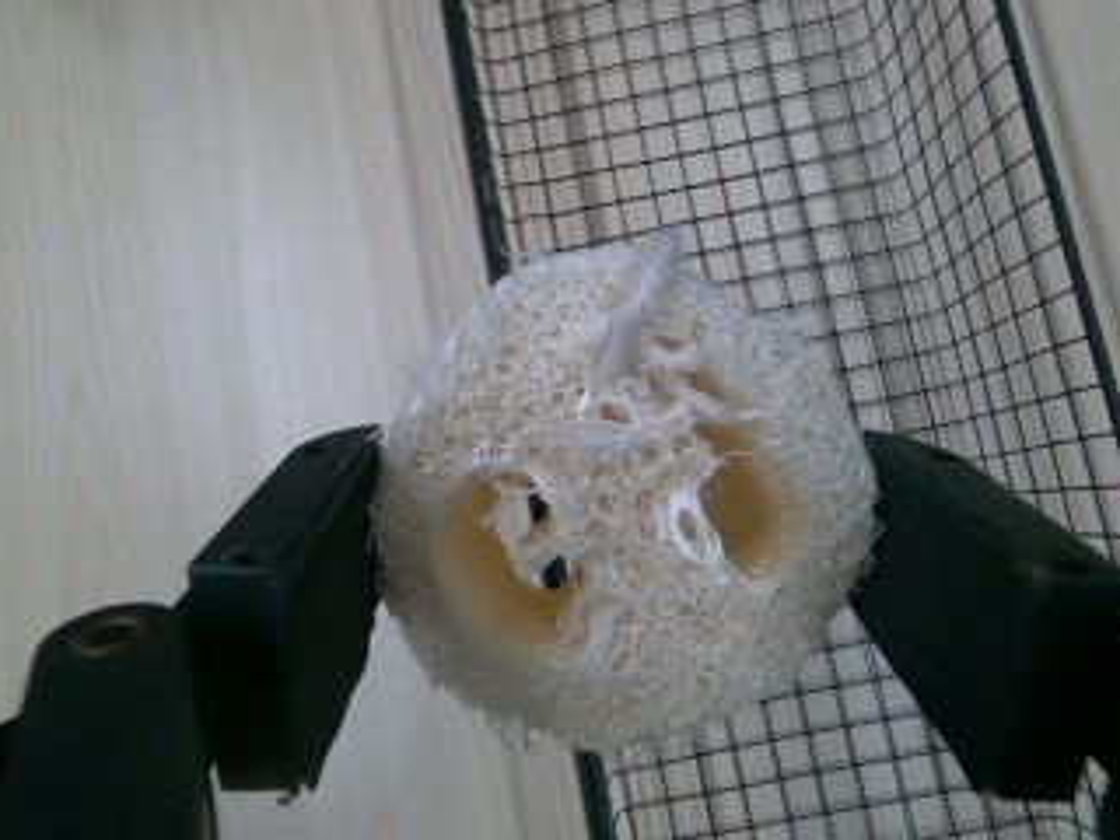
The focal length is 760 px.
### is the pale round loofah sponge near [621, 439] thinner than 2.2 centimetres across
No.

